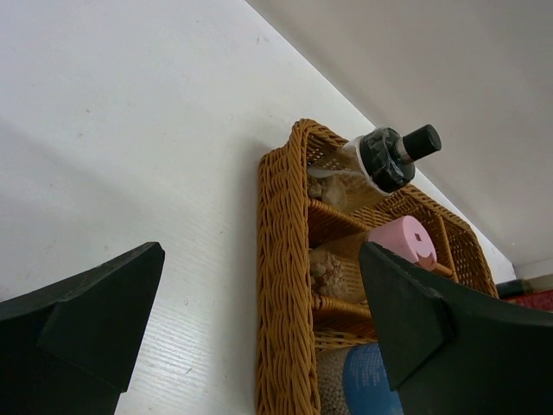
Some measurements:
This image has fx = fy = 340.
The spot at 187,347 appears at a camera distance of 0.23 meters.
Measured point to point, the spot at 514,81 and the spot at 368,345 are 0.52 meters apart.
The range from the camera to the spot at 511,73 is 0.52 meters.
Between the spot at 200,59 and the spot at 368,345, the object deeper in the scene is the spot at 200,59.
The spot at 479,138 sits 0.62 meters from the camera.
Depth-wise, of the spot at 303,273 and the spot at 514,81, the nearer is the spot at 303,273.
